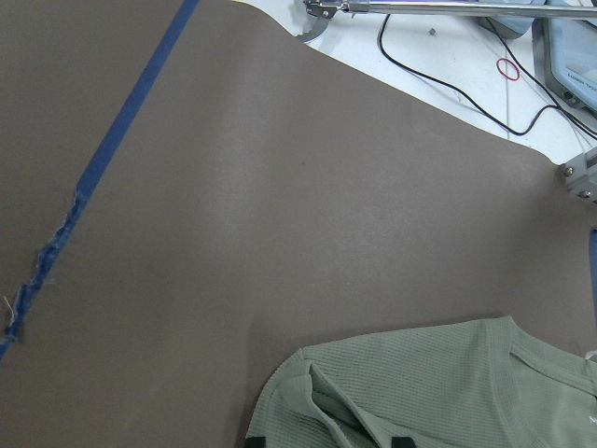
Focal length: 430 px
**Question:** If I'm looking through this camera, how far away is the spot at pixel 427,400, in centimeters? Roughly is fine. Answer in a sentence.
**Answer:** From the viewpoint of this photo, the spot at pixel 427,400 is 27 centimeters away.

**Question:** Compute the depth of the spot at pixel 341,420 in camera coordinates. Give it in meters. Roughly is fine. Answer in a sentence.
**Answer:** In this image, the depth of the spot at pixel 341,420 is roughly 0.25 meters.

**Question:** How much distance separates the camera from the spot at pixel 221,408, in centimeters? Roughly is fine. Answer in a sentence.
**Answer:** The z-distance from the camera to the spot at pixel 221,408 is 23 centimeters.

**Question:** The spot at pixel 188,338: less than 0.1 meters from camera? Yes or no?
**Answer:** no

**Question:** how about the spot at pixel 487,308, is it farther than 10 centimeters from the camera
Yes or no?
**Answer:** yes

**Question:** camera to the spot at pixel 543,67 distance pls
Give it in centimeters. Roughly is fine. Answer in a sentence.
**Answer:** The z-distance from the camera to the spot at pixel 543,67 is 70 centimeters.

